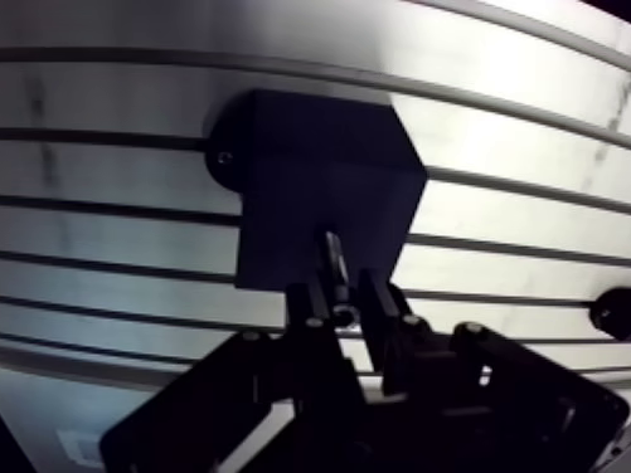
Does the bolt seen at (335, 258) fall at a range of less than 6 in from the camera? no
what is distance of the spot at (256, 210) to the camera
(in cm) 20.0 cm
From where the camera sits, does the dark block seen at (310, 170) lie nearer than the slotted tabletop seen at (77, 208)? yes
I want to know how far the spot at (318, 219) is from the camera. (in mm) 206 mm
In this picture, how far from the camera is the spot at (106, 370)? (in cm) 37.7 cm
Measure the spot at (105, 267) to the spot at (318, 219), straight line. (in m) 0.180 m
